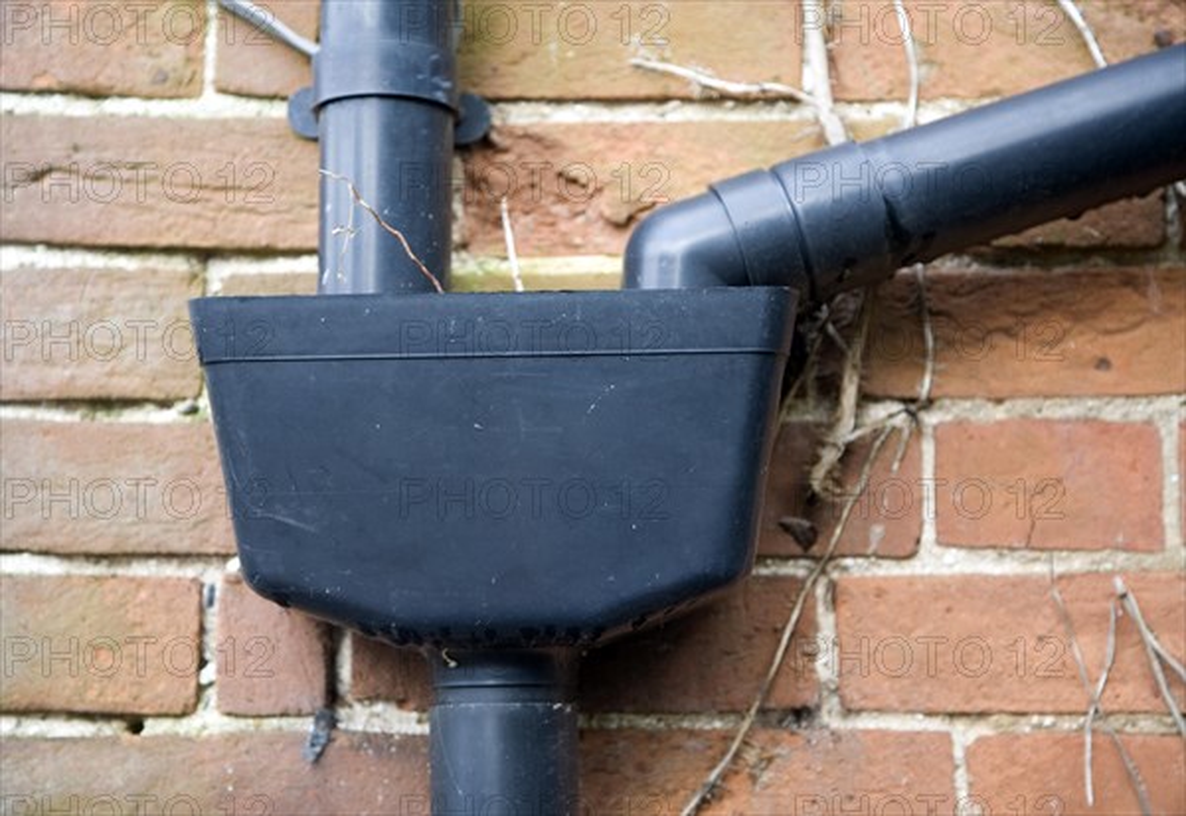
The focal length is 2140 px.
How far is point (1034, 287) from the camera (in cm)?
104.3
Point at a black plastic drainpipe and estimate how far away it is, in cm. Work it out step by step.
Position in the image: (926, 188)
Edges: (625, 275), (1183, 113)
Size in pixels = √((1183 − 625)² + (275 − 113)²) = 581 px
True size ≈ 26.4 cm
Distance = focal length × true size ÷ size in pixels = 2140 × 26.4 ÷ 581 = 97.2 cm
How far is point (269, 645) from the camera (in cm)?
102.8
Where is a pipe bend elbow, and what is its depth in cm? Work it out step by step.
Position in the image: (684, 247)
Edges: (625, 259), (736, 240)
Size in pixels = √((736 − 625)² + (259 − 240)²) = 113 px
True size ≈ 5.1 cm
Distance = focal length × true size ÷ size in pixels = 2140 × 5.1 ÷ 113 = 96.6 cm
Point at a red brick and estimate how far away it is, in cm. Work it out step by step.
Position in the image: (651, 660)
Edges: (354, 684), (813, 641)
Size in pixels = √((813 − 354)² + (684 − 641)²) = 461 px
True size ≈ 22.1 cm
Distance = focal length × true size ÷ size in pixels = 2140 × 22.1 ÷ 461 = 102.6 cm
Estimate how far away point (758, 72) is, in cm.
105.8
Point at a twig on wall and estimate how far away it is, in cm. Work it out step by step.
Position in the image: (1096, 702)
Edges: (1088, 805), (1113, 603)
Size in pixels = √((1113 − 1088)² + (805 − 603)²) = 204 px
True size ≈ 9.7 cm
Distance = focal length × true size ÷ size in pixels = 2140 × 9.7 ÷ 204 = 101.8 cm
